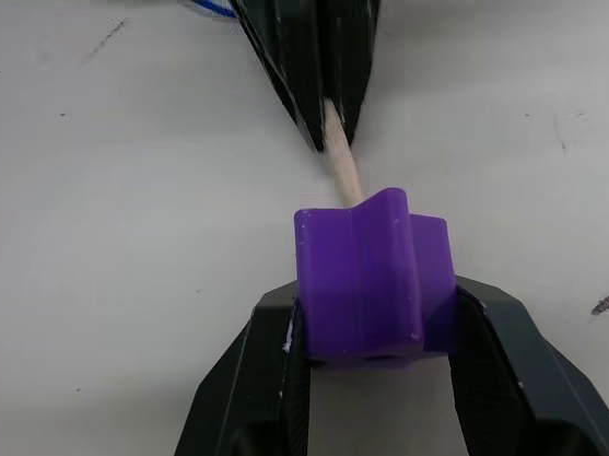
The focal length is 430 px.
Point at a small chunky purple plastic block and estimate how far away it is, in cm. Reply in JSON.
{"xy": [376, 281], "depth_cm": 7.5}
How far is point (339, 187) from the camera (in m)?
0.108
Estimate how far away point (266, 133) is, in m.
0.114
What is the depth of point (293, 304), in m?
0.076
